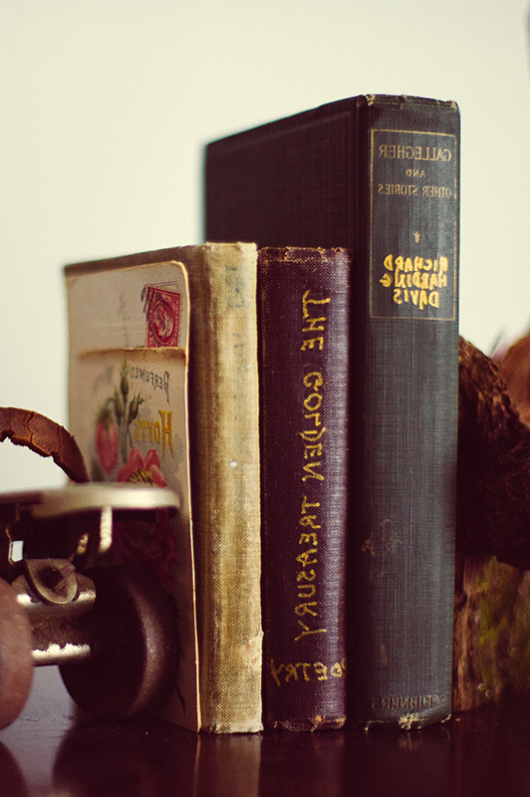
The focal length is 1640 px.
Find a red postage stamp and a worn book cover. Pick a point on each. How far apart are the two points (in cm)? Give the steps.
Red postage stamp: pixel (161, 317), depth ≈ 55.6 cm
Worn book cover: pixel (390, 369), depth ≈ 55.5 cm
Offset across the image ≈ 7.9 cm
Depth offset = 55.6 − 55.5 = 0.1 cm
Straight-line distance = √(offset across the image² + depth offset²) = √(7.9² + 0.1²) = 7.9 cm
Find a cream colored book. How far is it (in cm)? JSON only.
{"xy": [209, 438], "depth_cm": 54.1}
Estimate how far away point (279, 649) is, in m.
0.550
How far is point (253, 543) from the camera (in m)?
0.545
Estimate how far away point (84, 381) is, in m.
0.630
